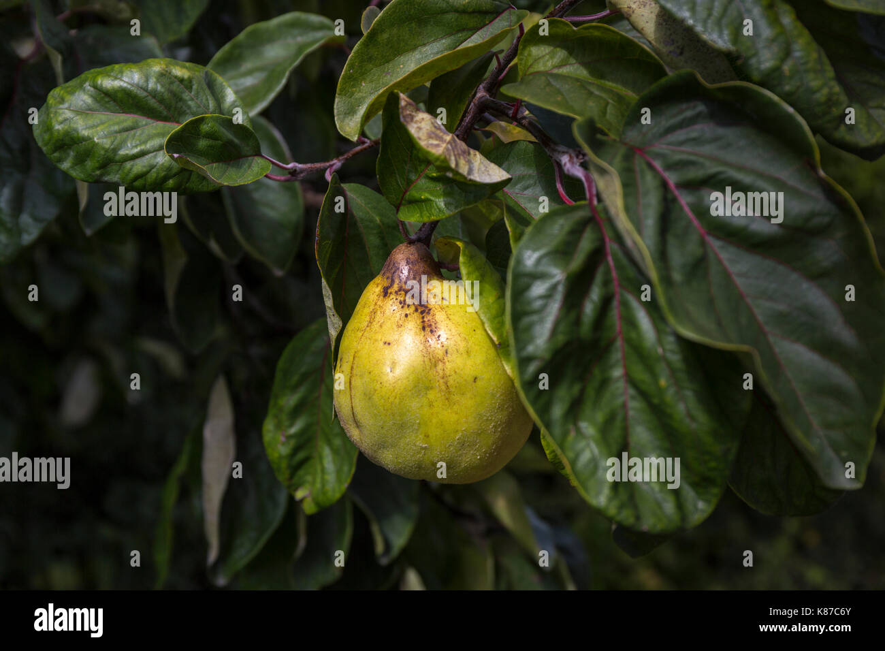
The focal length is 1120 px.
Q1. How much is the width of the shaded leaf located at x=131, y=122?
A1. 5.9cm

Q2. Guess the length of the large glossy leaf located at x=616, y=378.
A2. 13.0cm

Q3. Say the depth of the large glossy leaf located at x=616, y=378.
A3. 43.1cm

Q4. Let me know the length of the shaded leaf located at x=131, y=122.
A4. 9.5cm

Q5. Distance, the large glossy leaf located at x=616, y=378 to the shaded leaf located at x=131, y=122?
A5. 25.3cm

